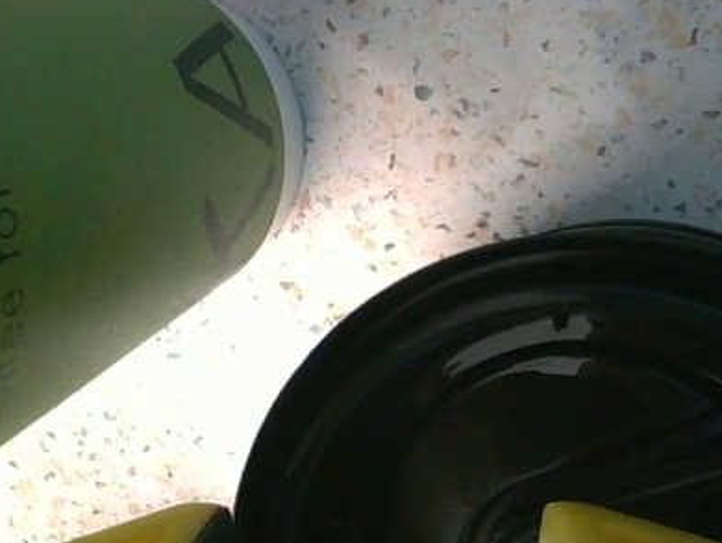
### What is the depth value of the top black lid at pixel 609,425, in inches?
roughly 3.6 in

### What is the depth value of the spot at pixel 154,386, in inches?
roughly 7.2 in

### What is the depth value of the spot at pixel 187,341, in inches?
roughly 6.9 in

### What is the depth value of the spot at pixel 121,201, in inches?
roughly 3.4 in

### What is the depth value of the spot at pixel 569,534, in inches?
roughly 3.1 in

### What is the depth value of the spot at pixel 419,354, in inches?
roughly 3.7 in

